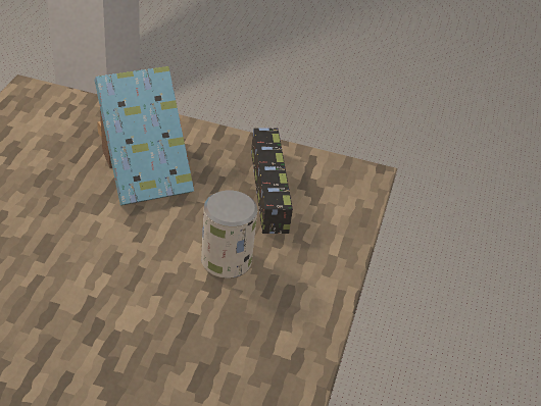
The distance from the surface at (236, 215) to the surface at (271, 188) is 6.1 inches.
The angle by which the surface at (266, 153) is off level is 0 degrees.
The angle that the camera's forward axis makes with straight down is 49 degrees.
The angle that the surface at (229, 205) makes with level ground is 0 degrees.
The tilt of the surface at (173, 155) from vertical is 45 degrees.
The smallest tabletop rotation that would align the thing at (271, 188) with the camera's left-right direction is 84 degrees.
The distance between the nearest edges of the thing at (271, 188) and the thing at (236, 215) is 1.8 inches.
